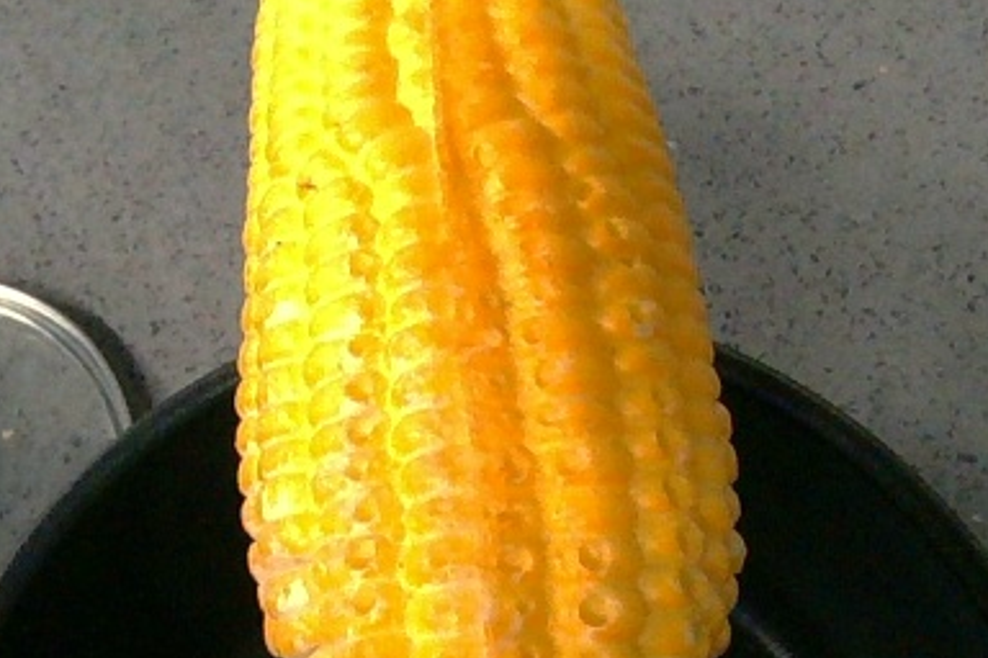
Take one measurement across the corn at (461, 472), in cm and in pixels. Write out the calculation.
Physical span ≈ 4.3 cm
Endpoints: (242, 492), (729, 449)
Apparent span = √((729 - 242)² + (492 - 449)²) = 489 px
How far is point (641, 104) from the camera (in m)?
0.10
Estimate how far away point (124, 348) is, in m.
0.28
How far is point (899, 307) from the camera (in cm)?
25.0
